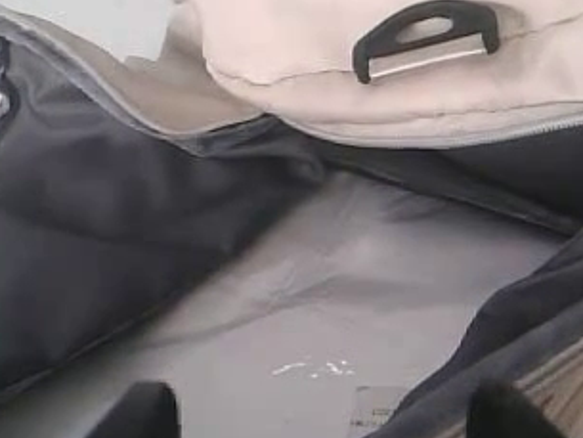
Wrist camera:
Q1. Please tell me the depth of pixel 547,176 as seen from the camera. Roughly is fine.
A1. About 35 cm.

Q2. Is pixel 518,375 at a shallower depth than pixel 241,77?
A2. Yes.

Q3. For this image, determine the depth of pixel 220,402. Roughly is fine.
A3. About 41 cm.

